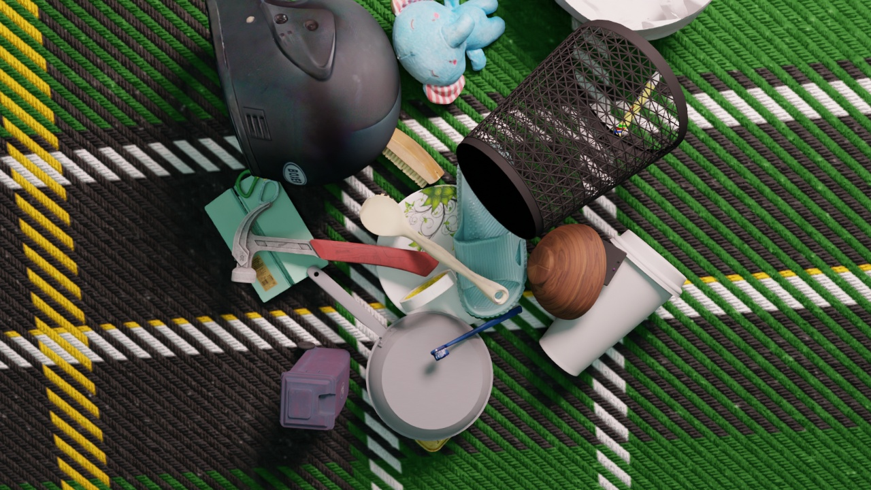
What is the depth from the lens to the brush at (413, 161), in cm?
98.2
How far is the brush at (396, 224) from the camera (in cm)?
92.2
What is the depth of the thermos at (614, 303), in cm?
96.7
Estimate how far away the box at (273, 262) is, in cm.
100.6
